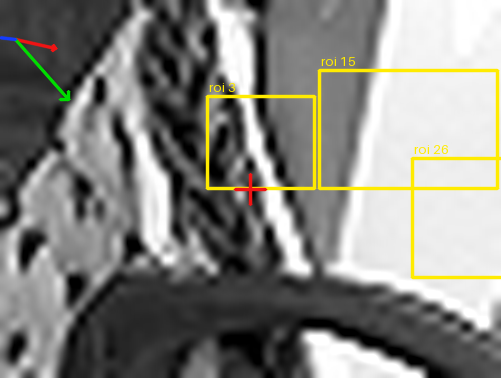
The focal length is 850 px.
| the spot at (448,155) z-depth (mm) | 146 |
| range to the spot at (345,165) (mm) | 144 |
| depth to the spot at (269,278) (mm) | 127 |
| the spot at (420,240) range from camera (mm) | 148 |
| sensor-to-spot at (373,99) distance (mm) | 142 |
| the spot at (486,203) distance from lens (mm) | 152 |
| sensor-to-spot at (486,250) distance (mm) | 155 |
